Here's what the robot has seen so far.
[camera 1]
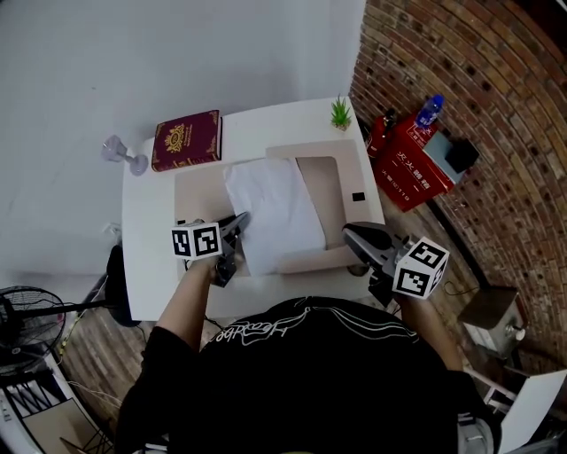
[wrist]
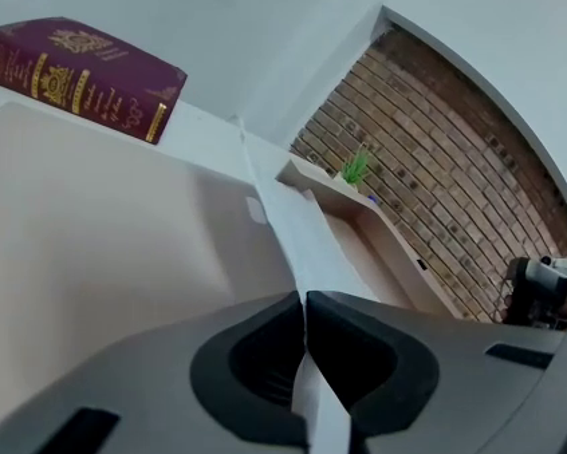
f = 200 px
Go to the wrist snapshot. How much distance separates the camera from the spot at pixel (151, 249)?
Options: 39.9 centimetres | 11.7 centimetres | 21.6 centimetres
11.7 centimetres
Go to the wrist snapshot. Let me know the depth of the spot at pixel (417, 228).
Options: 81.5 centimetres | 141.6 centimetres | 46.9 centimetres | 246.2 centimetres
81.5 centimetres
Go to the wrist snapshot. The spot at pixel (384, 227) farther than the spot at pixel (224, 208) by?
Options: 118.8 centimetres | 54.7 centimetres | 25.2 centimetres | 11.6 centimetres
11.6 centimetres
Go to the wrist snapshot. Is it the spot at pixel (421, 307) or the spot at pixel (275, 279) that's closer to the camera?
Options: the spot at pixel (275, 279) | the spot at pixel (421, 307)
the spot at pixel (275, 279)
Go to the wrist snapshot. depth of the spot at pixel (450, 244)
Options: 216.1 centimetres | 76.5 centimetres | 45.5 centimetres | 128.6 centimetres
76.5 centimetres
